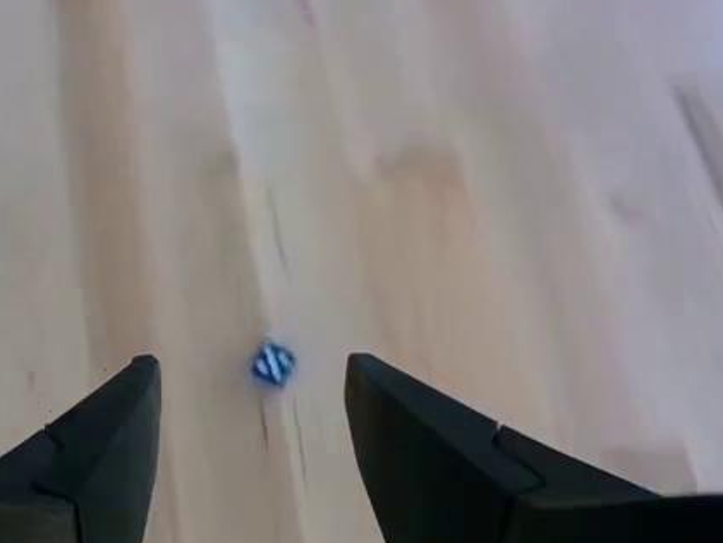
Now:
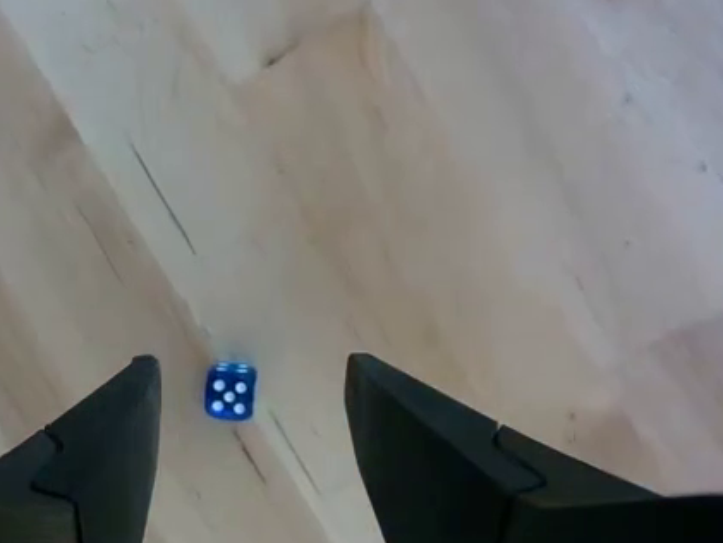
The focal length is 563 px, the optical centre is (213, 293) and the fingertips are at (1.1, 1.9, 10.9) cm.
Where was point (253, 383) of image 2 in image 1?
[294, 362]
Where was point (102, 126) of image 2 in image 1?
[256, 170]
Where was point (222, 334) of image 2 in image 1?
[282, 327]
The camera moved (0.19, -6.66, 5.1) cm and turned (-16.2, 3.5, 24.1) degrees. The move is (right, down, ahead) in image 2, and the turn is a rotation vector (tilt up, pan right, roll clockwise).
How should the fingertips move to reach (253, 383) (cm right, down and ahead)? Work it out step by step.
Match in image 1: (294, 362)
Lens distortion: small
With the camera's turn undone = (294, 362) rotated by (16.2, -3.5, -24.1) degrees = (249, 174)
Disparity in y = 174 - 383 = -209 px
Pixels from centre = 174 - 293 = -119 px
Depth = (focal length * move down - pixels from centre * move ahead) / disparity = (563 * (-6.66) - (-119) * 5.1) / (-209) = (-3749.58 - (-606.9)) / (-209) = -3142.68 / (-209) = 15.0 cm
Right of the camera = (x - centre x) * depth / focal length = (253 - 213) * 15.0 / 563 = 1.1 cm
Down from the camera = (y - centre y) * depth / focal length = (383 - 293) * 15.0 / 563 = 2.4 cm
Offset = (right, down, depth) - fingertips = (1.1, 2.4, 15.0) - (1.1, 1.9, 10.9) = (0.0, 0.5, 4.1) cm
Would the fingertips close on that exact spot? no
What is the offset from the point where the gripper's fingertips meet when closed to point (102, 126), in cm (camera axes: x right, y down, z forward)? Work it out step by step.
Match in image 1: (256, 170)
Lens distortion: small
With the camera's turn undone = (256, 170) rotated by (16.2, -3.5, -24.1) degrees = (129, -8)
Disparity in y = -8 - 126 = -134 px
Pixels from centre = -8 - 293 = -301 px
Depth = (focal length * move down - pixels from centre * move ahead) / disparity = (563 * (-6.66) - (-301) * 5.1) / (-134) = (-3749.58 - (-1535.1)) / (-134) = -2214.48 / (-134) = 16.5 cm
Right of the camera = (x - centre x) * depth / focal length = (102 - 213) * 16.5 / 563 = -3.3 cm
Down from the camera = (y - centre y) * depth / focal length = (126 - 293) * 16.5 / 563 = -4.9 cm
Offset = (right, down, depth) - fingertips = (-3.3, -4.9, 16.5) - (1.1, 1.9, 10.9) = (-4.4, -6.8, 5.6) cm
Would the fingertips close on that exact spot? no
